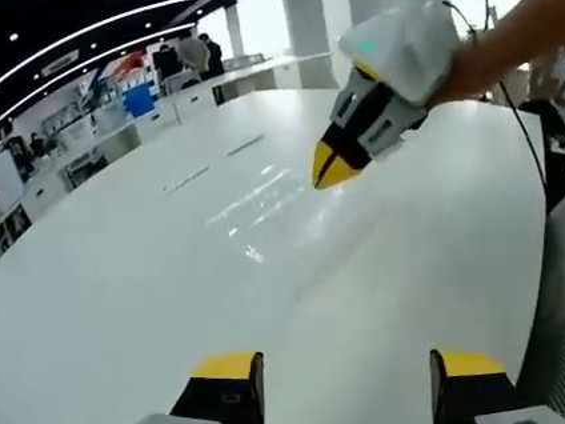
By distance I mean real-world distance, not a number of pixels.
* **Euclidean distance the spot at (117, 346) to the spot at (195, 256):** 149 millimeters
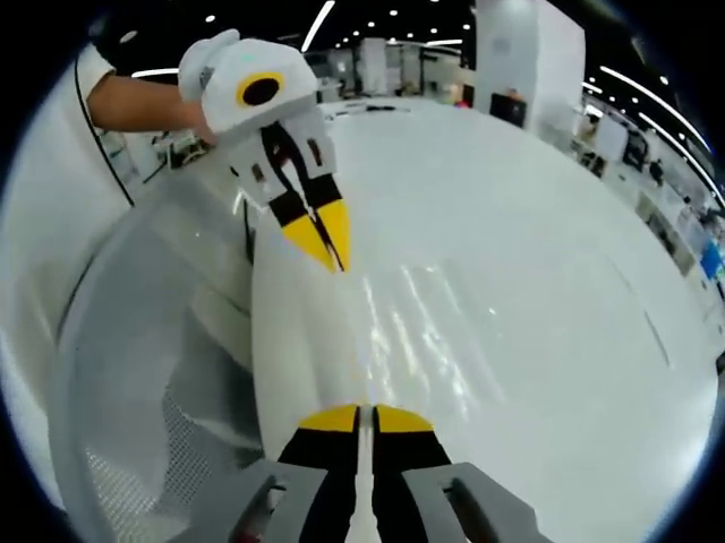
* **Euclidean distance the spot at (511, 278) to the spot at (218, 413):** 349 millimeters
